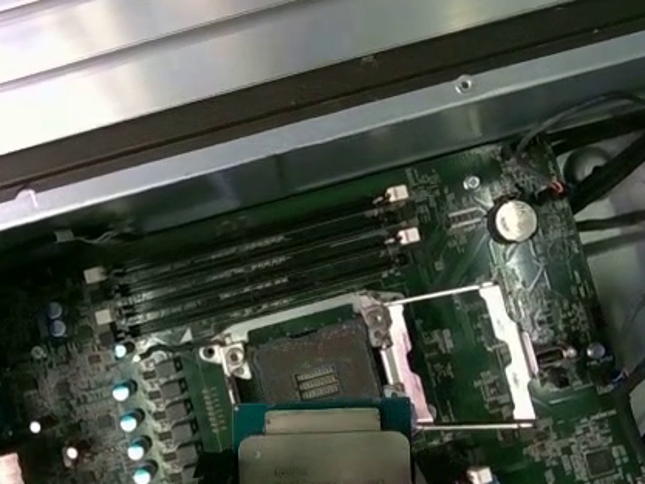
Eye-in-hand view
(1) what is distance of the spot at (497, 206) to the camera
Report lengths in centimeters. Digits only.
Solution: 30.3
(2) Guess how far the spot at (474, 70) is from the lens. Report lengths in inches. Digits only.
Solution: 6.2
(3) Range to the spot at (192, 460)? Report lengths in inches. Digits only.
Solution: 11.4
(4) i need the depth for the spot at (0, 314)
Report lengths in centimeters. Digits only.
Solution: 29.4
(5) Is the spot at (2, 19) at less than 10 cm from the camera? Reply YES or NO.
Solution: NO
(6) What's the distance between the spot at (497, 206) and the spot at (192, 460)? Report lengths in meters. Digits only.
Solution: 0.191
